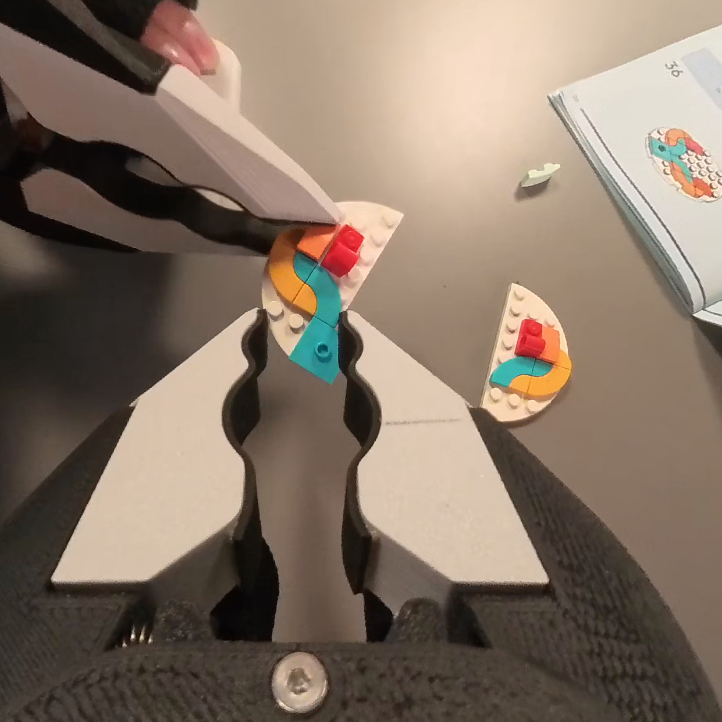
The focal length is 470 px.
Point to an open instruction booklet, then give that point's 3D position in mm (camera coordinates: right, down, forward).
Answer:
[712, 161], at (167, -97, 250)

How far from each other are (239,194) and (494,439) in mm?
100

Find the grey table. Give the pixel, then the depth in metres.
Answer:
(411, 71), 0.241 metres

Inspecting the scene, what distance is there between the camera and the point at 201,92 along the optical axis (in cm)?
12.3

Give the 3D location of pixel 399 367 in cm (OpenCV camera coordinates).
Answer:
(0.8, 0.1, 10.9)

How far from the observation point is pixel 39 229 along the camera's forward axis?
15.6 cm

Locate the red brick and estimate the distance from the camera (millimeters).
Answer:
[344,251], 149 millimeters

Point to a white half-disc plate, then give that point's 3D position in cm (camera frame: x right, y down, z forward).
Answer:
(374, 231), at (0.3, -4.4, 15.9)

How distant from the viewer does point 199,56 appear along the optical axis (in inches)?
5.58

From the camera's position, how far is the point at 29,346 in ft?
0.60

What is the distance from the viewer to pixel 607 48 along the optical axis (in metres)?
0.26

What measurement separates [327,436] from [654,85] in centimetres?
24.5

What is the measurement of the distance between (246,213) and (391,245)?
91 mm

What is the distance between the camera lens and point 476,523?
0.245 ft

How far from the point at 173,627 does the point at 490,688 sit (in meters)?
0.04

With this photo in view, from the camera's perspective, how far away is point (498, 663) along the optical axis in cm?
5.4

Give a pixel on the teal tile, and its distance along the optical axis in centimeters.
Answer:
(317, 352), 14.8 centimeters

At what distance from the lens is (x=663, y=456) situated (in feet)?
0.72

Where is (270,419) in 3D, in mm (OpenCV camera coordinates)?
(-40, 24, 194)
